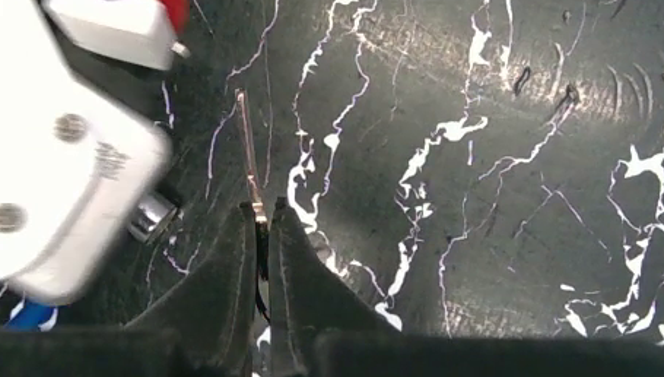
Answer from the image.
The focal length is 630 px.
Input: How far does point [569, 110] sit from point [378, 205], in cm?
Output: I get 9.5 cm.
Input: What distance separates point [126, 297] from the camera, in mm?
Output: 317 mm.
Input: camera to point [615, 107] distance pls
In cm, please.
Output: About 29.0 cm from the camera.
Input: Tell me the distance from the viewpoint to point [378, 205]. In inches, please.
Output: Somewhere near 11.9 in.
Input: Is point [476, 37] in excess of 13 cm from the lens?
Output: Yes.
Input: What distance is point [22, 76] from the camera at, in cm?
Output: About 11.3 cm from the camera.
